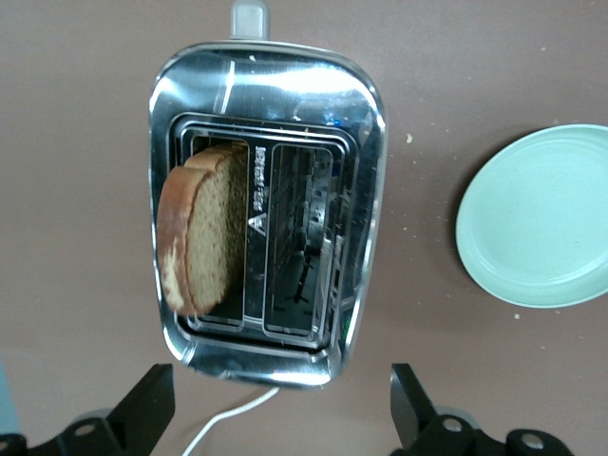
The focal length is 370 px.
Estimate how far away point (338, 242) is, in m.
0.242
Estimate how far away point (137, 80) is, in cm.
39.7
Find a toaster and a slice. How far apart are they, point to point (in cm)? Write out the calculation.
Toaster: at (305, 111), depth ≈ 21.4 cm
Slice: at (201, 223), depth ≈ 21.8 cm
Difference across the image ≈ 9.0 cm
Depth difference = 21.8 - 21.4 = 0.4 cm
Distance = sqrt(difference across the image^2 + depth difference^2) = sqrt(9.0^2 + 0.4^2) = 9.0 cm
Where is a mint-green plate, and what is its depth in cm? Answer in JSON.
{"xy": [533, 218], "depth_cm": 39.3}
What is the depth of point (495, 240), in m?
0.405
